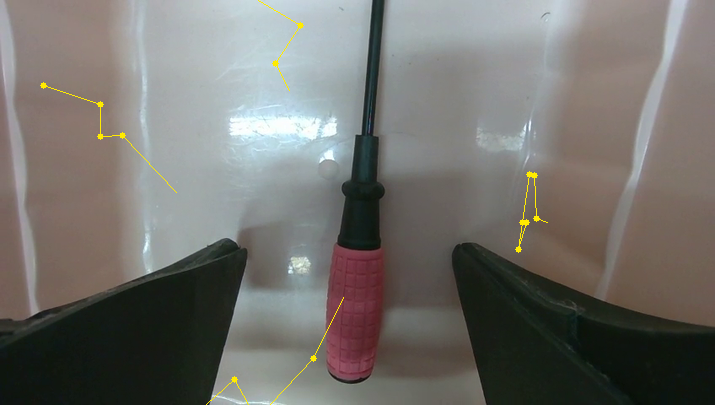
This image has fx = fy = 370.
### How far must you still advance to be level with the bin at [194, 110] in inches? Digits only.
1.3

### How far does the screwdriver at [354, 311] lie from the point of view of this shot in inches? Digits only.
5.4

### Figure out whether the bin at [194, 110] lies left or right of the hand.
left

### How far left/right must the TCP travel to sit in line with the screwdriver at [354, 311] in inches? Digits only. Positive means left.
-0.1

